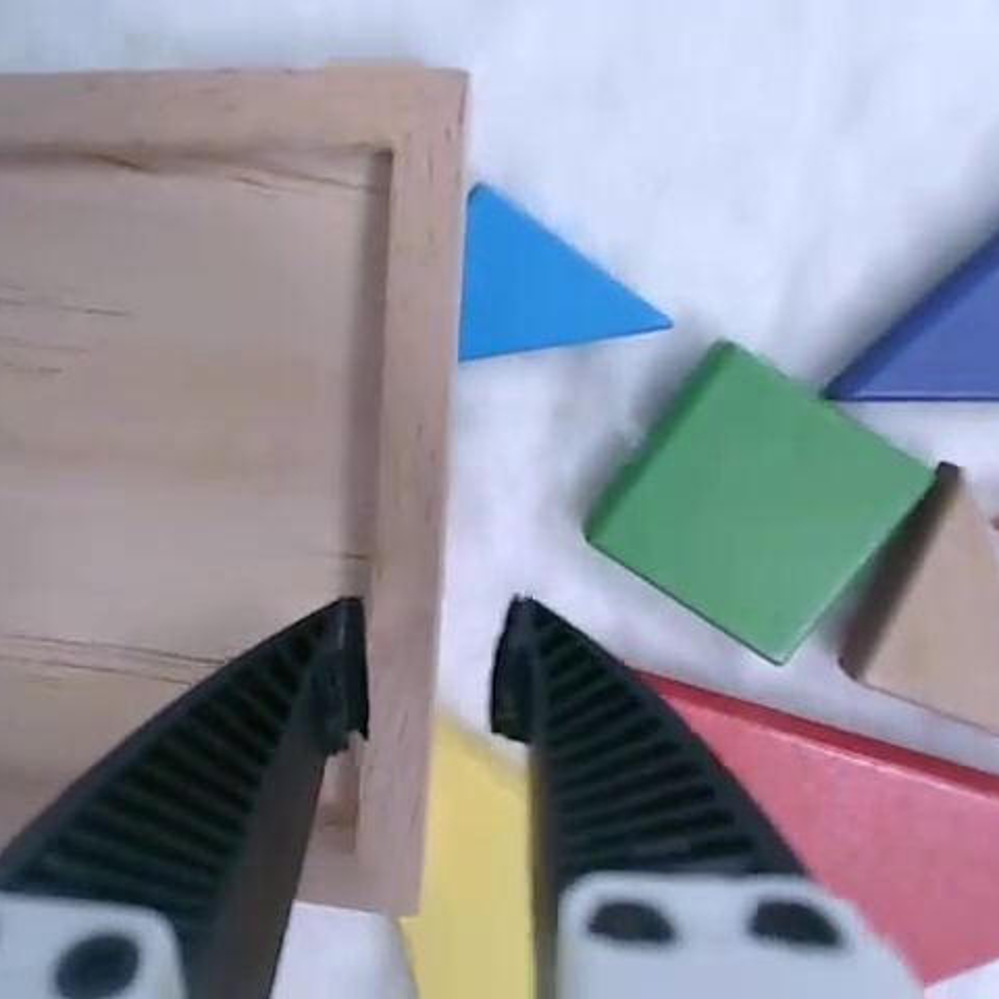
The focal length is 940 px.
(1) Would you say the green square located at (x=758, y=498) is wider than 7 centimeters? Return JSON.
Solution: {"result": false}
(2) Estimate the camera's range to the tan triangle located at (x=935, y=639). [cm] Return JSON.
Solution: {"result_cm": 13.9}
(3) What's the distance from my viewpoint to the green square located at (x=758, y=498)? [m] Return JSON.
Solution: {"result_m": 0.136}
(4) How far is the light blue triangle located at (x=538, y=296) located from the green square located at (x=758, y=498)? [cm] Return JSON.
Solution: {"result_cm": 4.3}
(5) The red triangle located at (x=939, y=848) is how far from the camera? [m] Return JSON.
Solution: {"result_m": 0.145}
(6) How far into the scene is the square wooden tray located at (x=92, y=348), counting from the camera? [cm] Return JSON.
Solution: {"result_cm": 14.5}
